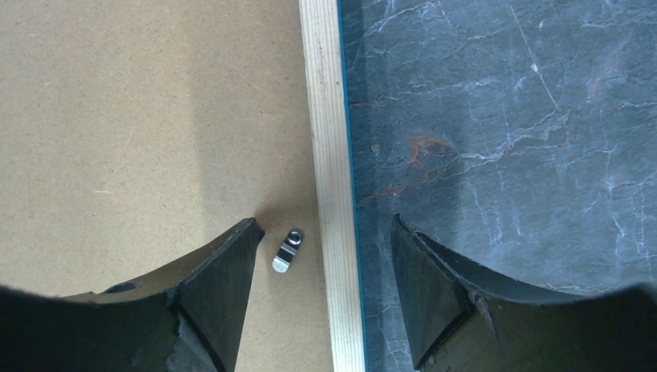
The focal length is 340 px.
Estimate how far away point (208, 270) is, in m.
0.087
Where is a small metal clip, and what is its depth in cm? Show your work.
Location: (290, 246)
Edge pixels: (276, 271), (299, 230)
Span in the image = sqrt((299 - 276)^2 + (271 - 230)^2) = 47 px
Physical span ≈ 2.2 cm
Depth = focal length * physical span / span in the image = 340 * 2.2 / 47 = 15.9 cm
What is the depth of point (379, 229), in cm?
15.8
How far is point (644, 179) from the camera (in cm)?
14.0
